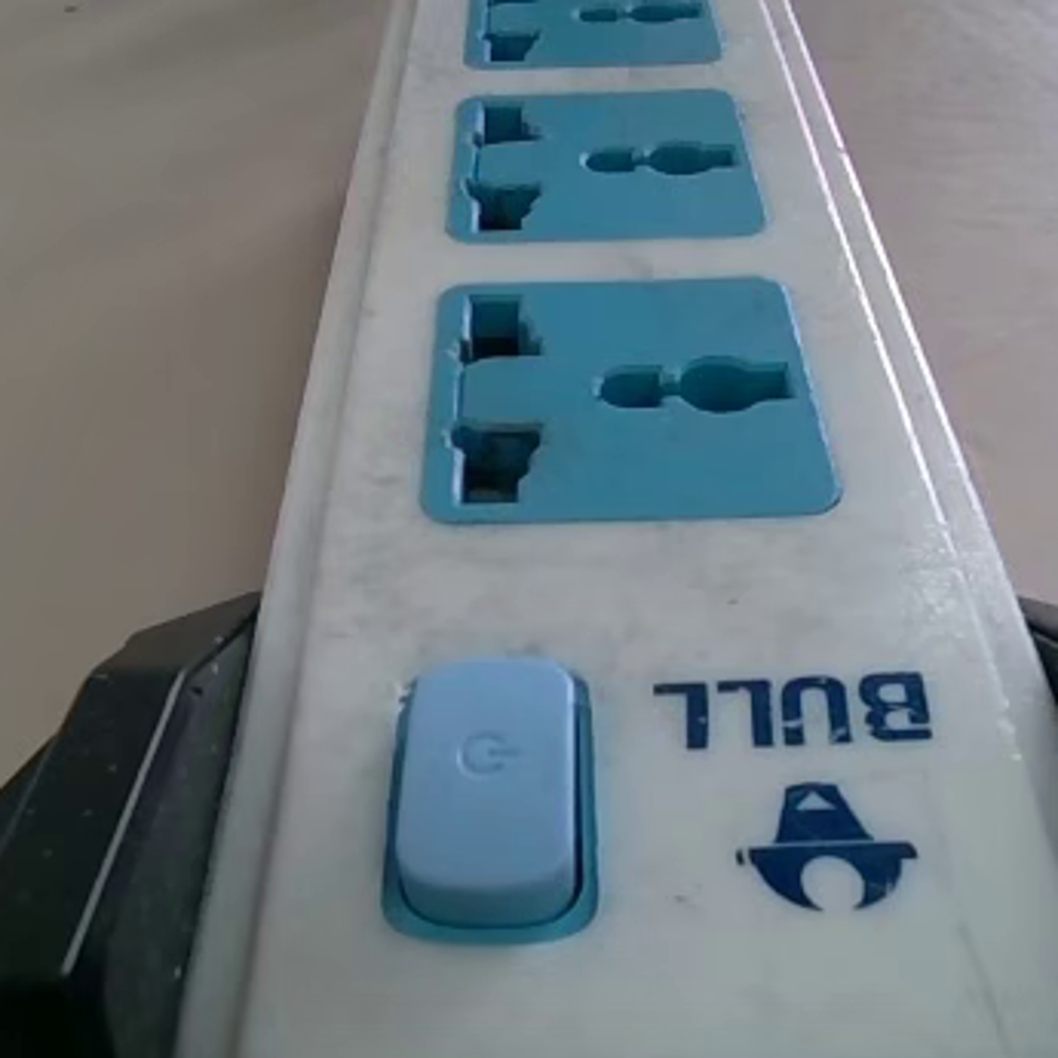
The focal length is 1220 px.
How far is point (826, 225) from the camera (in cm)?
12.3
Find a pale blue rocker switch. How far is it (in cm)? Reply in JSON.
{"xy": [489, 795], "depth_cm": 7.3}
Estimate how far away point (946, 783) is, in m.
0.075
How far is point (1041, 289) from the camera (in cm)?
16.9
